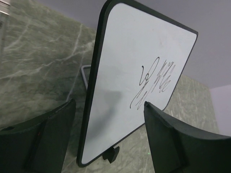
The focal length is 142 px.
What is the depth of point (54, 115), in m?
0.099
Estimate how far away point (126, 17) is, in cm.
13.1
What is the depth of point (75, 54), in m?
0.263
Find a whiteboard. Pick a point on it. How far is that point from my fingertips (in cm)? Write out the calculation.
Where the fingertips would meet: at (109, 104), depth ≈ 14.9 cm
Whiteboard: at (119, 83), depth ≈ 17.1 cm
Forward = object depth - fingertip depth = 17.1 - 14.9 = 2.2 cm
Right of the fingertips ≈ 1.1 cm
Down from the fingertips ≈ -2.3 cm
Total distance = sqrt(forward^2 + right^2 + down^2) = sqrt(2.2^2 + 1.1^2 + (-2.3)^2) = 3.4 cm
